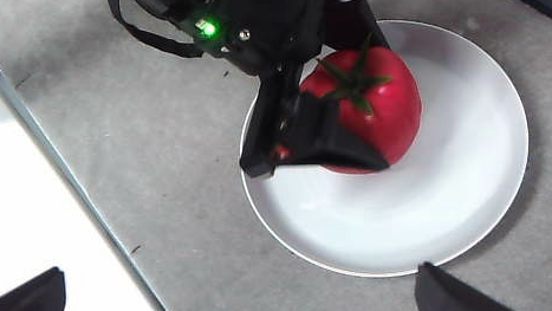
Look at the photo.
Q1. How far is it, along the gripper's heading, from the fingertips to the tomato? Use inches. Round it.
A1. 7 inches

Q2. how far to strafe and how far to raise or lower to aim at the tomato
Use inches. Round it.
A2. Right 3 inches, then up 0 inches

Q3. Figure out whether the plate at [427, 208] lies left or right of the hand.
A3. Right

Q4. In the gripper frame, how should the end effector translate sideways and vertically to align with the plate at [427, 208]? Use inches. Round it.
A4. Right 5 inches, then down 3 inches

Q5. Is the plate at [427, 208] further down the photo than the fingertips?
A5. No

